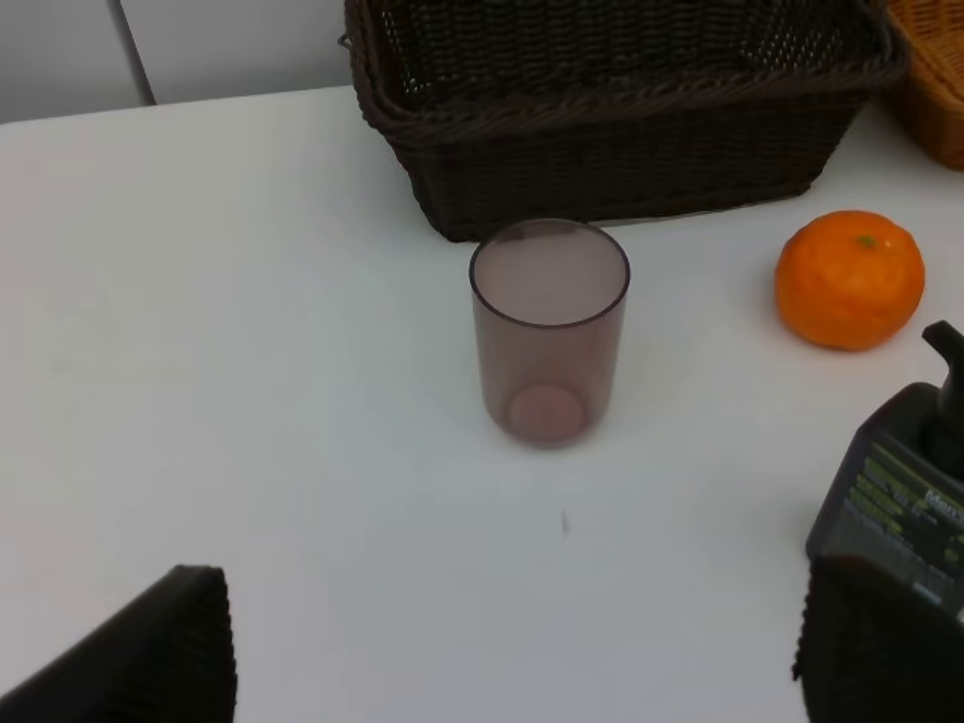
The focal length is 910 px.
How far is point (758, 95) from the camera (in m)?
0.475
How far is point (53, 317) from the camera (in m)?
0.528
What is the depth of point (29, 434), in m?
0.474
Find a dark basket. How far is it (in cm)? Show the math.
Location: (520, 109)
Endpoints: (368, 120), (850, 120)
Size in the image = 850 − 368 = 482 px
Physical size ≈ 26.7 cm
Depth = focal length × physical size ÷ size in the image = 910 × 26.7 ÷ 482 = 50.4 cm
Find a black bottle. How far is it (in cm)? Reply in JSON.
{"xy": [892, 511], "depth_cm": 34.7}
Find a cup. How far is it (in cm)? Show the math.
Location: (550, 279)
Endpoints: (550, 220), (550, 445)
Size in the image = 445 − 220 = 225 px
Physical size ≈ 10.9 cm
Depth = focal length × physical size ÷ size in the image = 910 × 10.9 ÷ 225 = 44.1 cm
